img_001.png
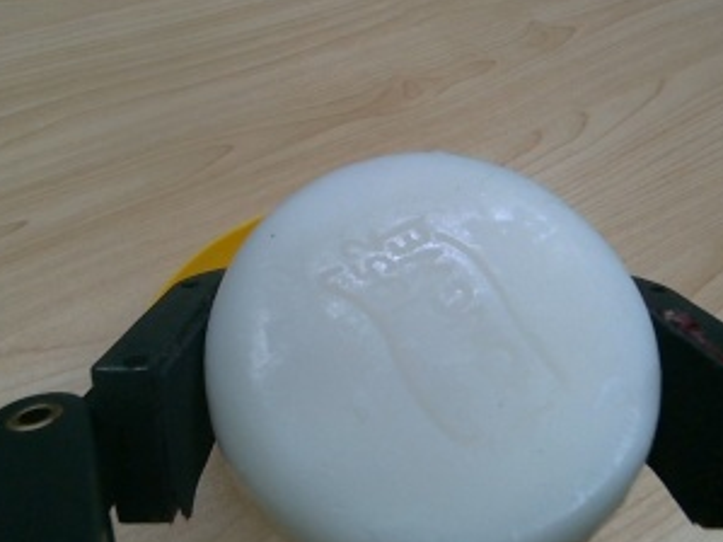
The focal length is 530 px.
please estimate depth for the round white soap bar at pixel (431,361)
67 millimeters
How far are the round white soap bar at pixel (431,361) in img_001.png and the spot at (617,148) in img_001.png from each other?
264 millimeters
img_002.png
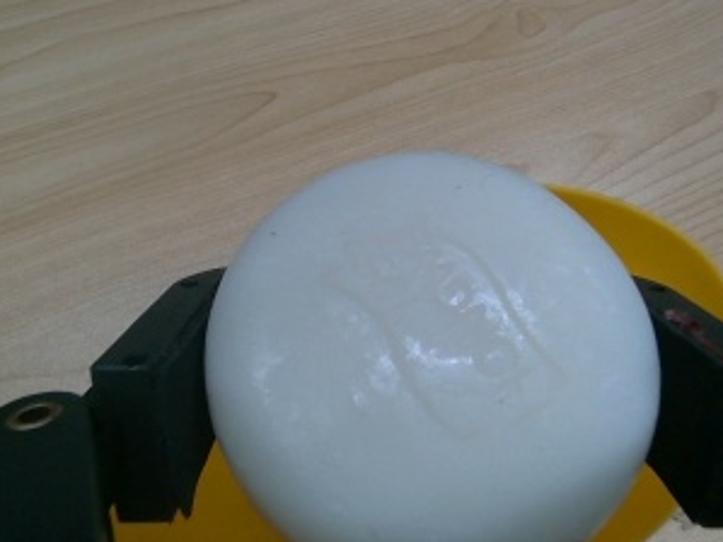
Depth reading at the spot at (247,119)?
184 millimeters
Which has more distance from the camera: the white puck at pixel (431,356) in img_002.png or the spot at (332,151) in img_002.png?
the spot at (332,151) in img_002.png
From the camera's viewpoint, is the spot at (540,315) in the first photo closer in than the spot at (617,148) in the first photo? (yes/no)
yes
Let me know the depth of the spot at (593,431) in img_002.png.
64 millimeters
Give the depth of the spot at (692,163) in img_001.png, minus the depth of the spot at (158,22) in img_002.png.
82 millimeters
